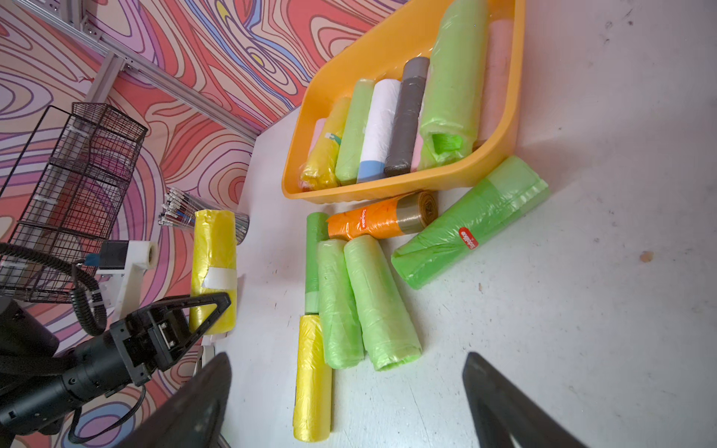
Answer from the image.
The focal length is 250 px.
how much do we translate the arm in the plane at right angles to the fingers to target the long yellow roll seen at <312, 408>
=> Slide 0.043 meters left and 0.236 meters down.
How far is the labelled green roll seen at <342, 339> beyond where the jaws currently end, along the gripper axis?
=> Something like 0.141 meters.
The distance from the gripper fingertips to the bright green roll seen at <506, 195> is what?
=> I estimate 0.198 meters.
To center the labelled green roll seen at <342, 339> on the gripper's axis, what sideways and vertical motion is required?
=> Go 0.006 meters left and 0.153 meters down.
